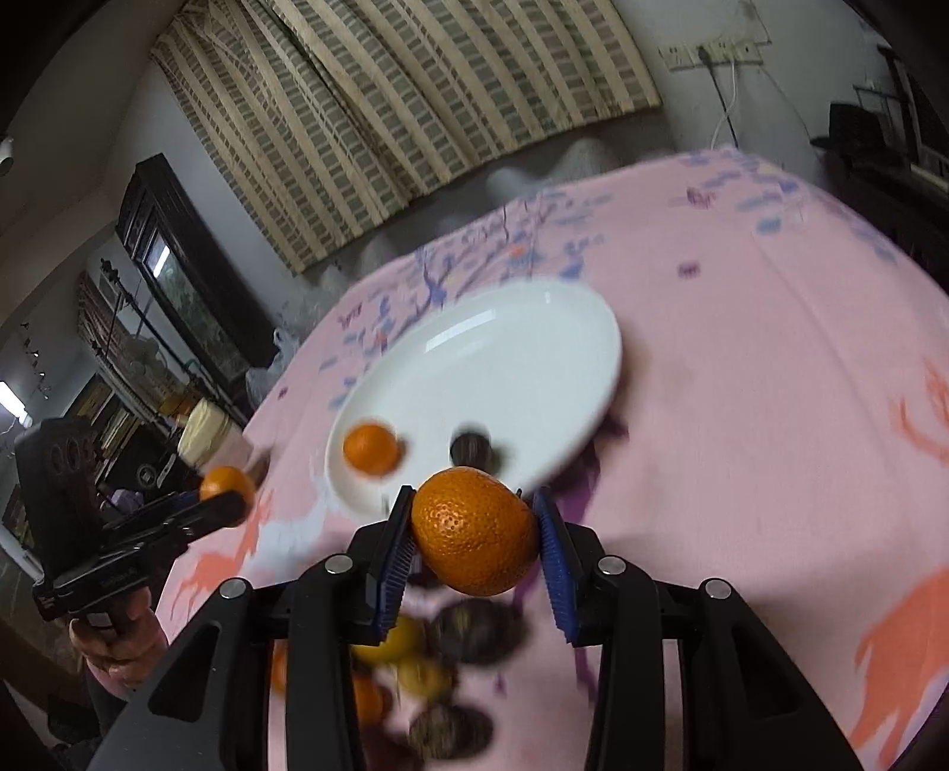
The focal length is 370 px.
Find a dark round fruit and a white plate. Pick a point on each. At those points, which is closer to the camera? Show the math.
Dark round fruit: at (473, 451), depth ≈ 21.5 cm
White plate: at (522, 360), depth ≈ 29.8 cm
Compare the depths: 21.5 < 29.8
Answer: dark round fruit
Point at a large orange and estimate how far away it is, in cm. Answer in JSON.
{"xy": [475, 534], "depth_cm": 9.3}
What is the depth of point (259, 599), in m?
0.065
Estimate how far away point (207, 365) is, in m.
1.620
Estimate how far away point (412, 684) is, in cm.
13.6
